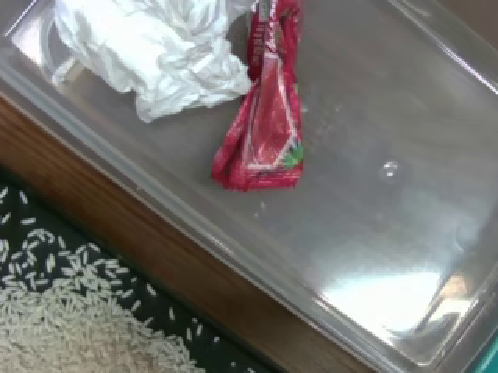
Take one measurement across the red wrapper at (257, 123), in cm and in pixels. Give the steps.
Real size: about 9.0 cm
Endpoints: (257, 5), (257, 188)
Size in the image = 188 - 5 = 183 px
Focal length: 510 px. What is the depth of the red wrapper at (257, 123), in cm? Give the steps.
Distance = focal length * real size / size in the image = 510 * 9.0 / 183 = 25.1 cm
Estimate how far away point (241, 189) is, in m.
0.263
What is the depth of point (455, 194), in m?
0.297
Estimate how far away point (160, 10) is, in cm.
23.1
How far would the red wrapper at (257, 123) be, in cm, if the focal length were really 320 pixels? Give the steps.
Distance = focal length * real size / size in the image = 320 * 9.0 / 183 = 15.7 cm
